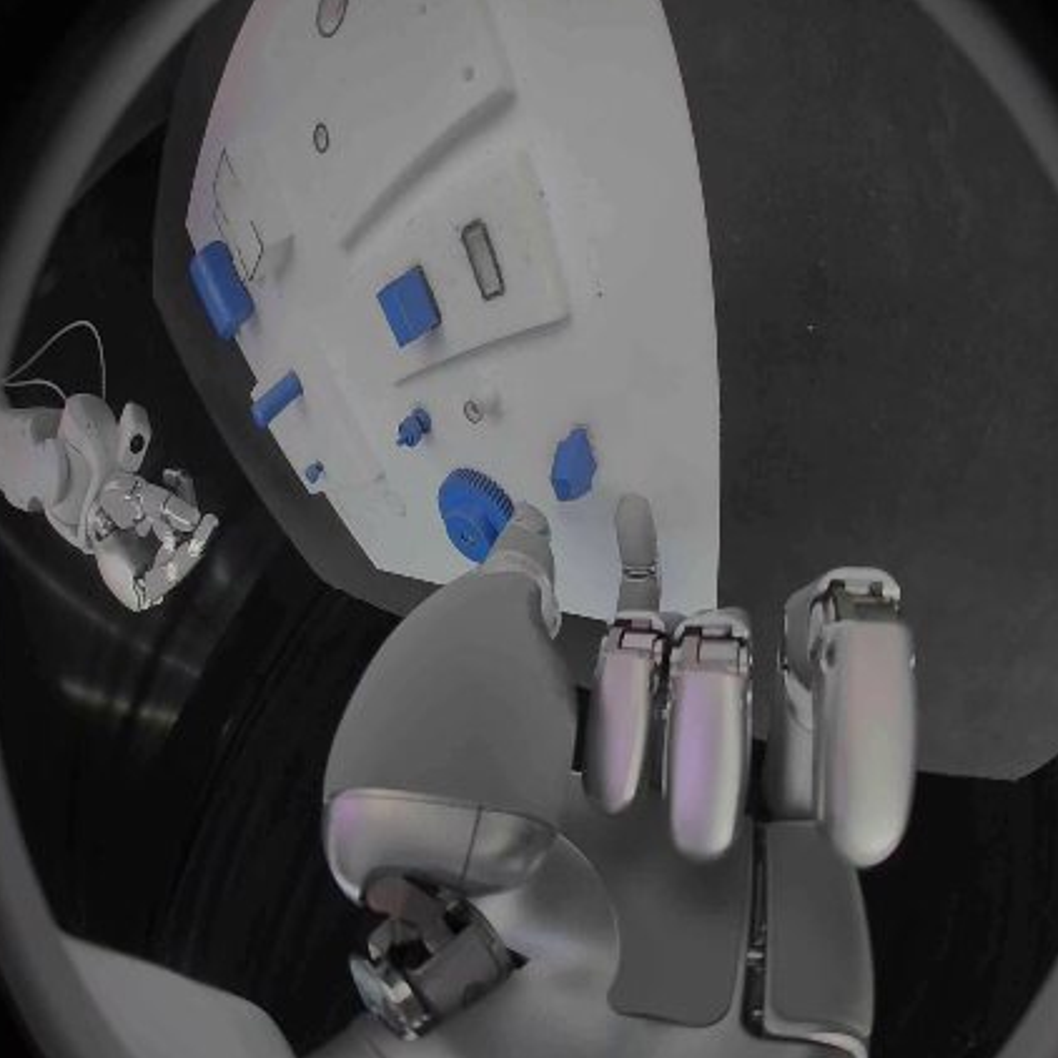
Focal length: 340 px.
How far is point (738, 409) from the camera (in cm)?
11.3
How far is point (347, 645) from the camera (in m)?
0.894
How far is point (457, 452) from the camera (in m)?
0.184
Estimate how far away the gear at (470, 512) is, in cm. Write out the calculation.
Real size ≈ 4.2 cm
Opposite edges: (448, 535), (498, 485)
Size in the image = √((498 − 448)² + (535 − 485)²) = 71 px
Distance from the camera = focal length × real size ÷ size in the image = 340 × 4.2 ÷ 71 = 20.1 cm
